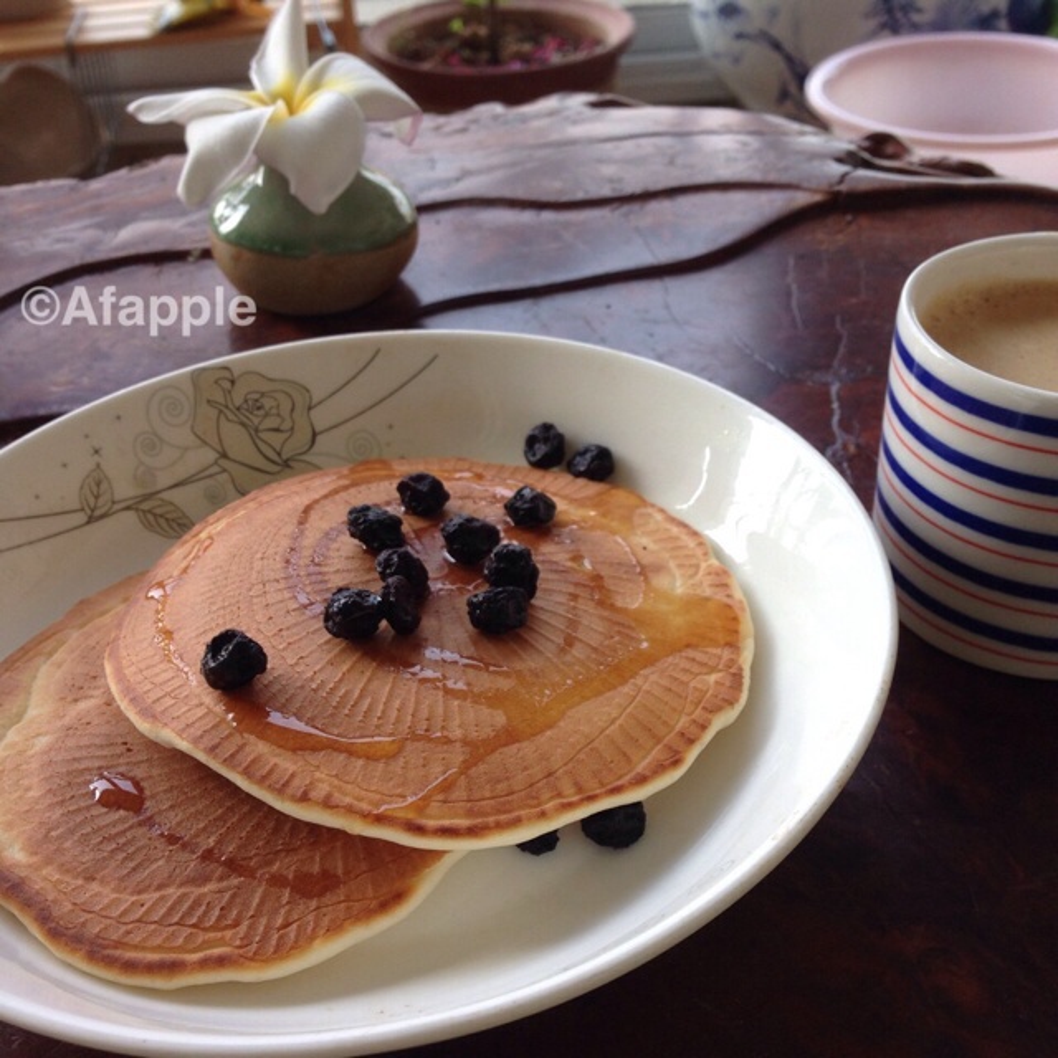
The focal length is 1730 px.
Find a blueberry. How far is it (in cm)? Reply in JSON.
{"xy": [232, 660], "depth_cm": 33.6}
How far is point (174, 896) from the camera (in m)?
0.318
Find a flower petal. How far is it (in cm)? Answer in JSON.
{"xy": [190, 104], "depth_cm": 49.5}
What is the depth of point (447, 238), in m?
0.561
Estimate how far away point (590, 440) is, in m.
0.436
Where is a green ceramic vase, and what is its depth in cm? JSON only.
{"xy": [313, 243], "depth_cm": 50.0}
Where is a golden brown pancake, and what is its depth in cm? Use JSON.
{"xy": [445, 678], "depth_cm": 34.6}
